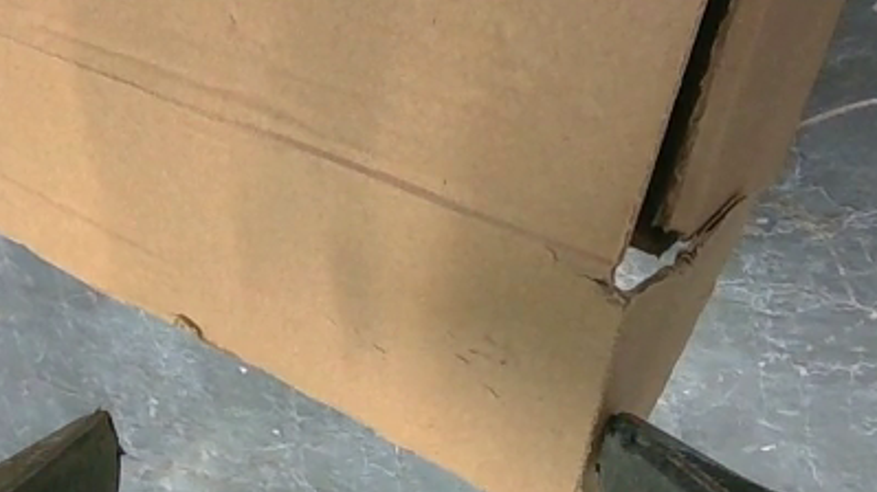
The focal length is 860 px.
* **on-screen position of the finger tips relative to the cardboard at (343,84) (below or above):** below
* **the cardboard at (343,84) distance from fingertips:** 2.3 in
